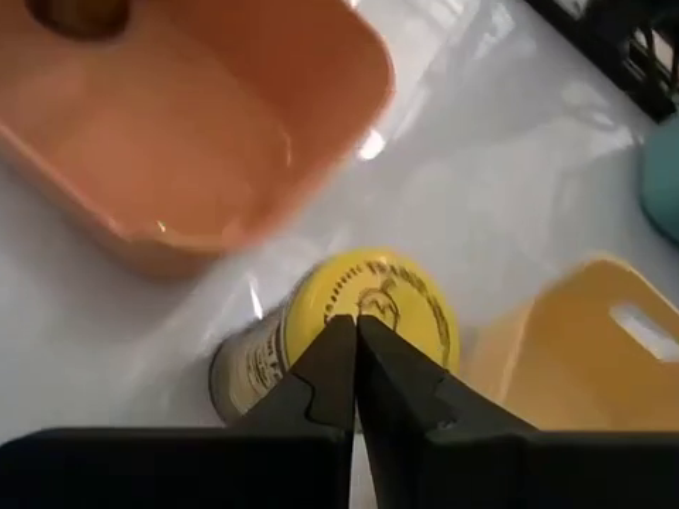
Which is at a greater distance from the camera, the point at (444, 67) or the point at (154, 144)?
A. the point at (154, 144)
B. the point at (444, 67)
B. the point at (444, 67)
How far off is the point at (418, 119) from whoever took this picture?
A. 21.8 in
B. 7.6 in
C. 12.9 in
C. 12.9 in
Distance of the point at (201, 359) from the lens?
A. 12.5 in
B. 7.8 in
B. 7.8 in
What is the depth value of the point at (447, 454)?
A. 2.1 in
B. 4.3 in
A. 2.1 in
How far does the point at (372, 245) lie from the point of view of this shot?
A. 5.4 in
B. 7.5 in
C. 3.8 in
D. 10.5 in
D. 10.5 in
What distance is there between the point at (372, 245) and the point at (444, 67)?
A. 4.3 in
B. 7.2 in
B. 7.2 in
Work out how far the point at (655, 272) is from the camera's viewpoint.
A. 7.9 in
B. 15.7 in
C. 5.6 in
D. 11.1 in
B. 15.7 in
distance the point at (418, 119) and the point at (154, 144)
A. 7.3 in
B. 15.8 in
A. 7.3 in
